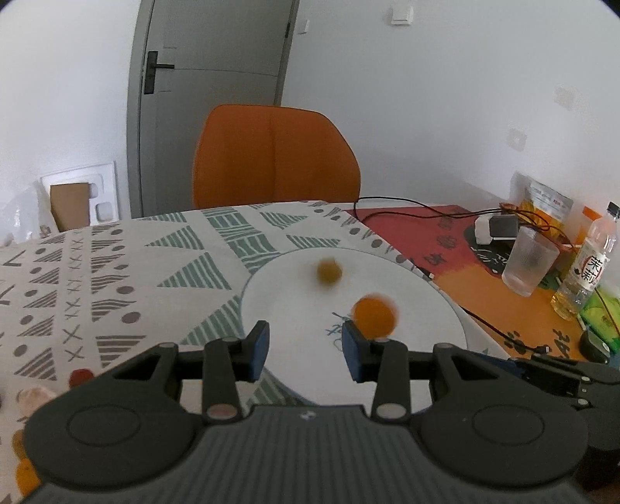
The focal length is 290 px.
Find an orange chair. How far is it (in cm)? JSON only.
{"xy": [275, 155], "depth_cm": 73.6}
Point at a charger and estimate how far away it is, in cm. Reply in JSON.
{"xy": [492, 228], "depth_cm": 51.8}
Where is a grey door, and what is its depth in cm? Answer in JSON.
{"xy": [209, 78], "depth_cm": 125.1}
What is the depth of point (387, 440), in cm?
4.9
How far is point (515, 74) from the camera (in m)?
0.516
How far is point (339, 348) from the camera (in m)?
0.249
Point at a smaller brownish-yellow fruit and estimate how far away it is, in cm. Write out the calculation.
Pixel: (328, 271)
Endpoints: (328, 258), (330, 286)
Size in the image = √((330 − 328)² + (286 − 258)²) = 28 px
Actual size ≈ 3.0 cm
Distance from the camera = focal length × actual size / size in the image = 290 × 3.0 / 28 = 31.1 cm
